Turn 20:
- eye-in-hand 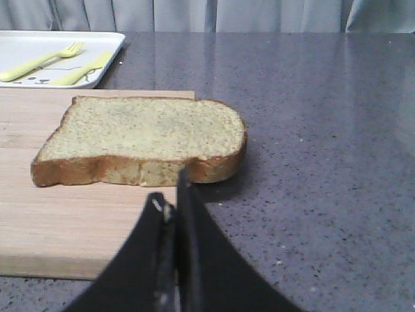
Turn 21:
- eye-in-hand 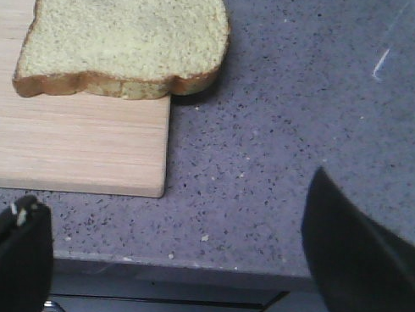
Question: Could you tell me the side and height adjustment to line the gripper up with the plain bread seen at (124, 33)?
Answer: Shift it 1.3 inches to the left and 0.7 inches up.

